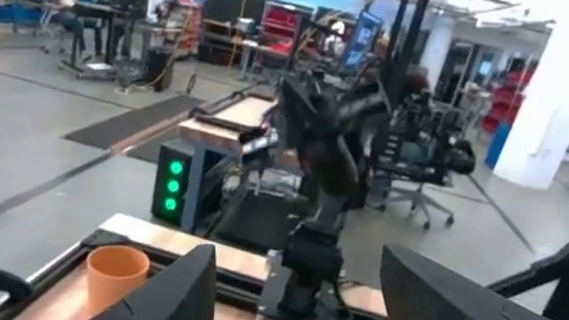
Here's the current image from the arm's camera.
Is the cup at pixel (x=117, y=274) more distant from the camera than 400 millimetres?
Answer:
Yes.
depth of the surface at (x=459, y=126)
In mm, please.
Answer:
About 1620 millimetres.
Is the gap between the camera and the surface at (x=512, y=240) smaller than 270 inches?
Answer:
Yes.
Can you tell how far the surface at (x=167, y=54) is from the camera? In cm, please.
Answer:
About 537.7 centimetres.
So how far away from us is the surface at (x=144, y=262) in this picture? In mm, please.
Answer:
About 567 millimetres.
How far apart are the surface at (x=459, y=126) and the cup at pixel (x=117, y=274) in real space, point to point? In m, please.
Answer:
About 1.380 metres.
